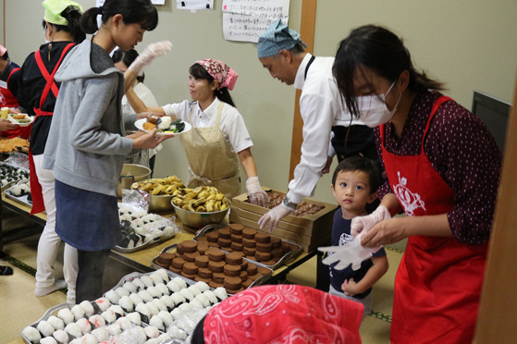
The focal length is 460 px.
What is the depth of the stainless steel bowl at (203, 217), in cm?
255.5
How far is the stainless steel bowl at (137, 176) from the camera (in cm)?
335.9
